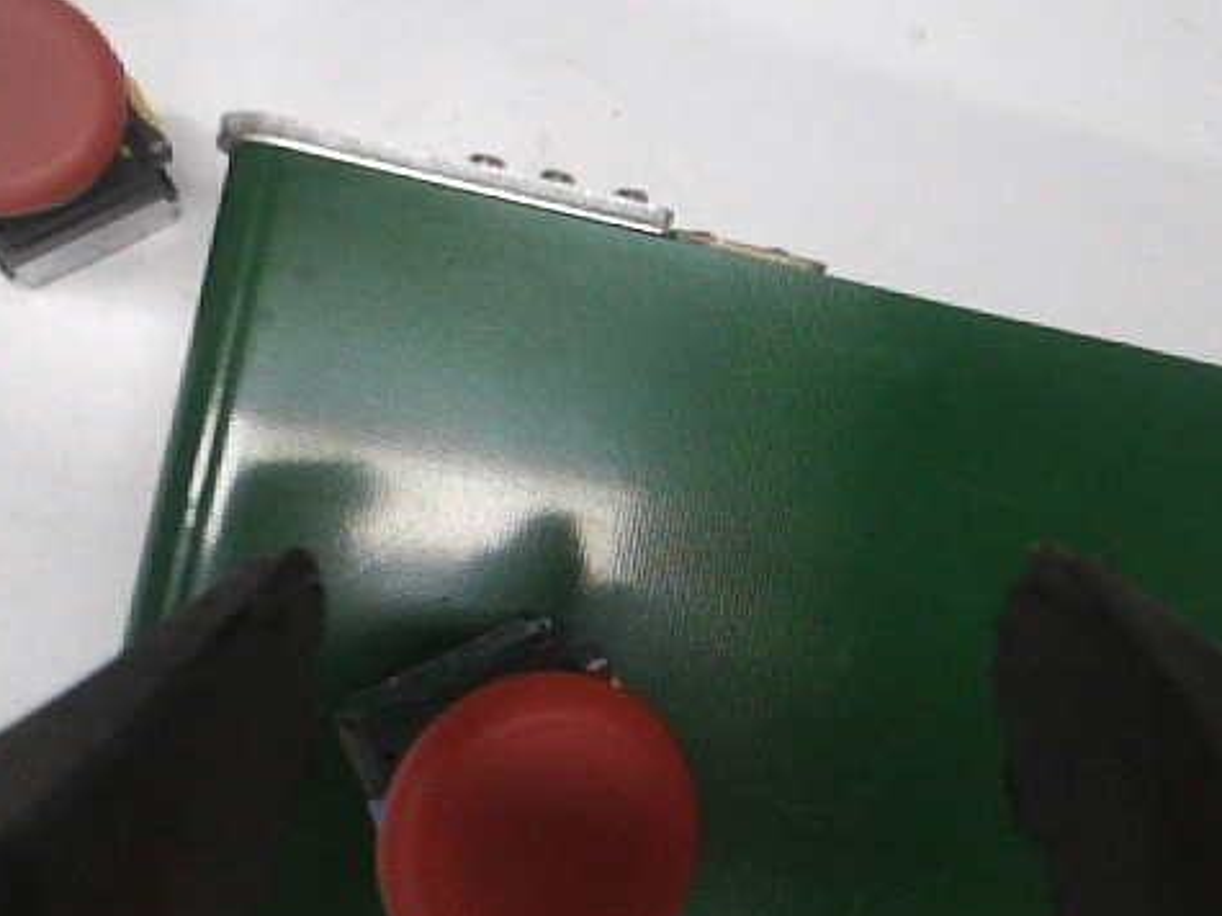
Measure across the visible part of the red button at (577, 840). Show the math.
Physical size: about 4.0 cm
Edges: (376, 840), (701, 840)
Size in the image = 701 - 376 = 325 px
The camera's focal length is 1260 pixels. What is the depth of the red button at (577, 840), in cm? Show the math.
Depth = focal length * physical size / size in the image = 1260 * 4.0 / 325 = 15.5 cm
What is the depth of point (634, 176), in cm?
30.5
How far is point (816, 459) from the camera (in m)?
0.240
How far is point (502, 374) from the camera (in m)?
0.225
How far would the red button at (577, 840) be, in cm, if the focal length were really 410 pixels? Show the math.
Depth = focal length * physical size / size in the image = 410 * 4.0 / 325 = 5.0 cm
